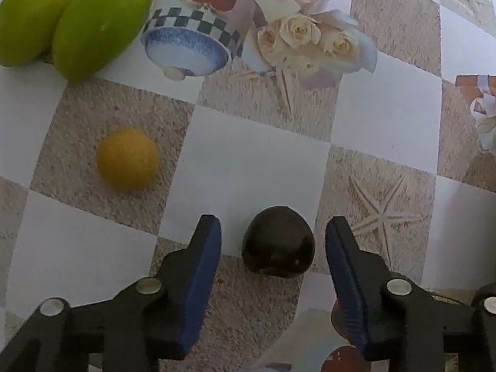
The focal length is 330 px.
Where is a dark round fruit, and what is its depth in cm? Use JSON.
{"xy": [278, 250], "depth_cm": 12.0}
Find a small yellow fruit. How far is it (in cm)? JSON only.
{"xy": [127, 160], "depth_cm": 11.8}
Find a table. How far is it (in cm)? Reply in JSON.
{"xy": [394, 81], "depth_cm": 17.6}
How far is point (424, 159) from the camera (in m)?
0.17
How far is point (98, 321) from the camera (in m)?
0.06
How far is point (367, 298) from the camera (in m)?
0.07
